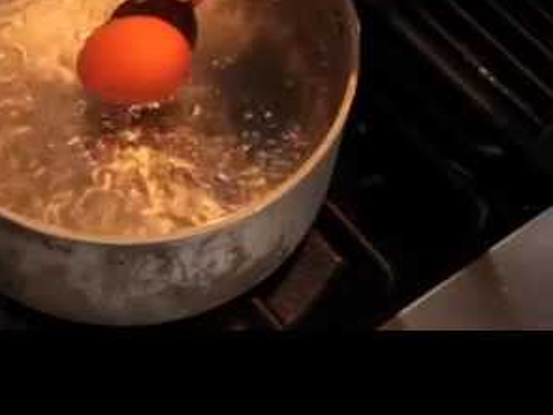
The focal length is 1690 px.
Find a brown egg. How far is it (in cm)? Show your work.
Location: (134, 61)
Opposite edges: (78, 68), (190, 53)
Span in pixels = √((190 - 78)² + (68 - 53)²) = 113 px
Physical span ≈ 5.2 cm
Distance from the camera = focal length × physical span / span in pixels = 1690 × 5.2 / 113 = 77.8 cm
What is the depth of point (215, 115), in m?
0.793
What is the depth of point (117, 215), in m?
0.755
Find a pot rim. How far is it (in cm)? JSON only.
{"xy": [91, 237], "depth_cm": 68.0}
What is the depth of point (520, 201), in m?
0.787
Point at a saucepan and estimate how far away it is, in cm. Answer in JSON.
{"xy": [125, 260], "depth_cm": 68.9}
